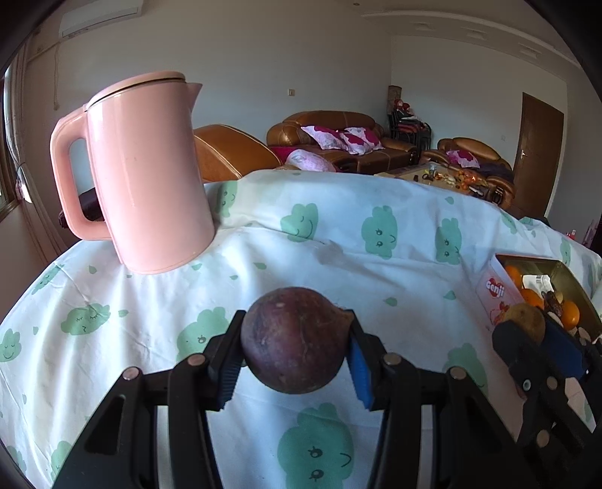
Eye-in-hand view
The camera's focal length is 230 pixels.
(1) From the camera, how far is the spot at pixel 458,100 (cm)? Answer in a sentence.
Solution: That's 251.8 cm.
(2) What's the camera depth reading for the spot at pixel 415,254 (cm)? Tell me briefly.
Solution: Estimated at 24.2 cm.
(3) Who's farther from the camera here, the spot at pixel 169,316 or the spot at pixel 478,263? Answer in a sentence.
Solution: The spot at pixel 478,263 is deeper.
